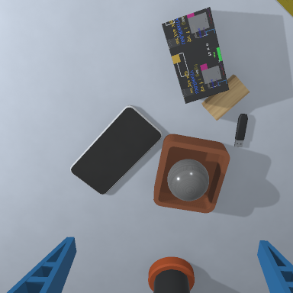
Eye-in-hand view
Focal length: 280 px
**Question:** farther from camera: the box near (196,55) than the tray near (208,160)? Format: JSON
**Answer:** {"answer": false}

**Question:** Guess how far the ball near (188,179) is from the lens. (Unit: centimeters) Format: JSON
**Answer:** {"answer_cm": 39.1}

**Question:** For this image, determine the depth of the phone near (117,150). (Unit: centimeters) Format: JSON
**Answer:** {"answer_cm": 44.0}

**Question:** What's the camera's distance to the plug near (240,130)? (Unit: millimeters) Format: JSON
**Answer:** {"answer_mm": 416}

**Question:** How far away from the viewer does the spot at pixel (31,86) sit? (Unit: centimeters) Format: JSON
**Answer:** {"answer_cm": 41.6}

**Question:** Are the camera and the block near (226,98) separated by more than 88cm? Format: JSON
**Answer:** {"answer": false}

